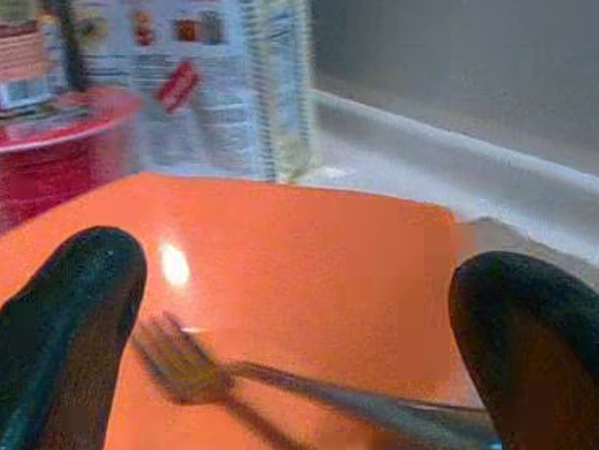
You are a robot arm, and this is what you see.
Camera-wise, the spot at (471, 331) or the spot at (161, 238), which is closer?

The spot at (471, 331)

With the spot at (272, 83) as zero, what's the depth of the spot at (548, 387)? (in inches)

About -12.9in

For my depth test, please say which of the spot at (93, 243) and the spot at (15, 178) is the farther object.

The spot at (15, 178)

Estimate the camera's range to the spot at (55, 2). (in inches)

About 16.7in

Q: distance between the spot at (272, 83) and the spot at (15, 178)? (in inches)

About 6.9in

